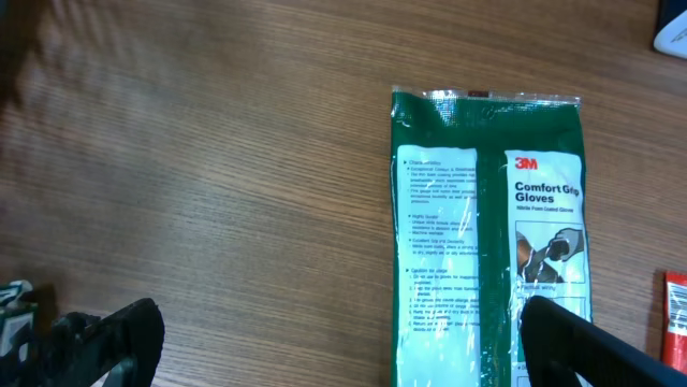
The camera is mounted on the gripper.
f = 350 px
From this vantage point, how far off is the surface at column 512, row 278 in inches? Leave out the unit.
9
What depth would a depth sensor at the camera report for the surface at column 370, row 198 in inches? Leave out the unit.
9
How far away does the surface at column 319, row 100 sit from the point where this was shot in inches? Leave out the unit.
10
what depth is the surface at column 469, row 296 at
Answer in inches. Leave out the unit.
8
Could you work out the distance between the surface at column 469, row 296 and the surface at column 428, row 173 in inches? Leave out the unit.
3
What's the distance to the surface at column 383, row 183 from the camera position in inches? Leave out the unit.
9
How far into the scene is the surface at column 428, row 173, counting from the camera in inches? Leave out the unit.
9
Kindly provide the distance between the surface at column 370, row 198 and the surface at column 319, row 100. Answer in inches. Leave out the unit.
3
